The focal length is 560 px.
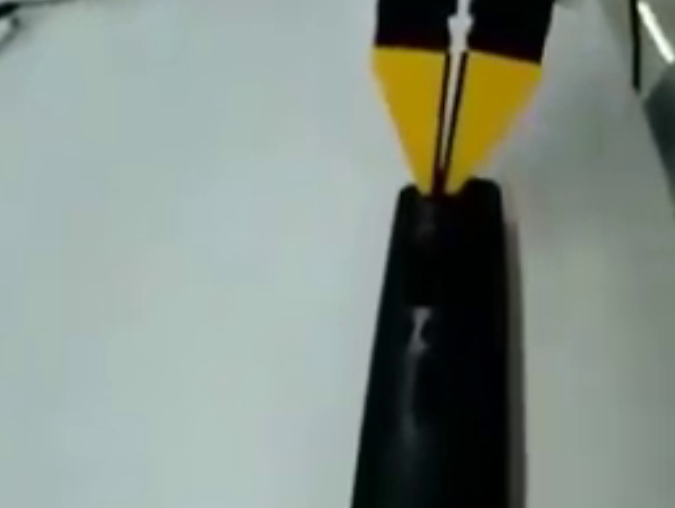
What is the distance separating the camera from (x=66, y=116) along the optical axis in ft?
1.062

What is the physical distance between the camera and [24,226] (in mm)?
250

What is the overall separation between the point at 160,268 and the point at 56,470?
3.39 inches

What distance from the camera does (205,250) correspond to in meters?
0.211

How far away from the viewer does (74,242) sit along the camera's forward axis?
9.11 inches

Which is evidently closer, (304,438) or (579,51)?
(304,438)

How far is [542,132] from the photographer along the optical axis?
22.7 centimetres

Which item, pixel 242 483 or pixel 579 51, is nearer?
pixel 242 483

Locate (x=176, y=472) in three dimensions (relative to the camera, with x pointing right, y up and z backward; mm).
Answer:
(-49, -63, -150)

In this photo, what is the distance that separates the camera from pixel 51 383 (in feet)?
0.593

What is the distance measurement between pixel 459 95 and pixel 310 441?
4.24 inches

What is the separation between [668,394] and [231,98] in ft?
0.819

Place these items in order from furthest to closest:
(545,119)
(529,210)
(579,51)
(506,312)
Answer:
(579,51) > (545,119) > (529,210) > (506,312)

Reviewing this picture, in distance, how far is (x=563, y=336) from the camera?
0.158 meters

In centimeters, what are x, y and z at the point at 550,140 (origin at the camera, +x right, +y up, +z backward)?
(9.0, 5.0, -22.3)

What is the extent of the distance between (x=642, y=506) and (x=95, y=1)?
0.628 metres

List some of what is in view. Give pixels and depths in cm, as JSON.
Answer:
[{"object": "black remote", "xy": [430, 428], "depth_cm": 13.2}, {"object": "tabletop", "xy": [35, 375], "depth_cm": 18.4}]

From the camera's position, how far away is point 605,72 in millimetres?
257
